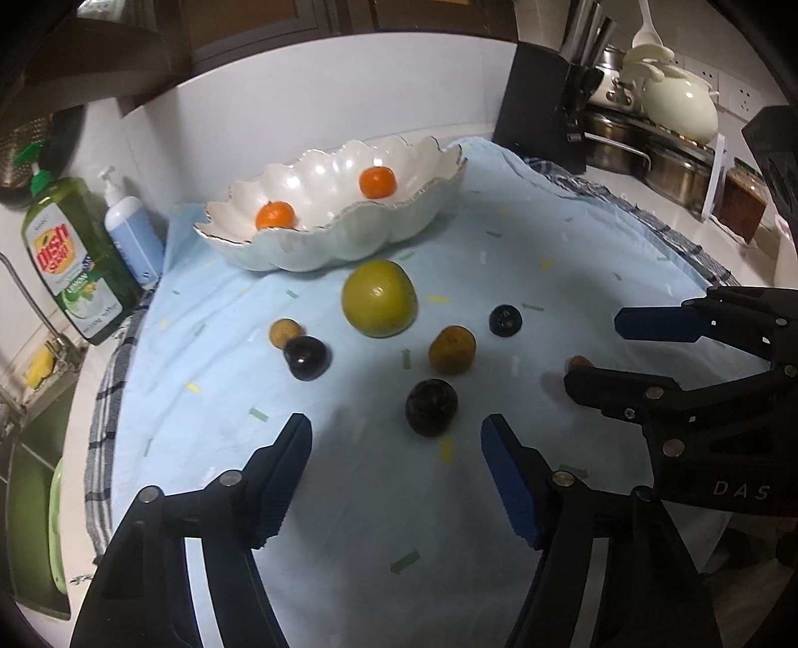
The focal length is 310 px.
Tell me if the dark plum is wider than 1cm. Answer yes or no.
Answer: Yes
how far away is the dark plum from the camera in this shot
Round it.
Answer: 14cm
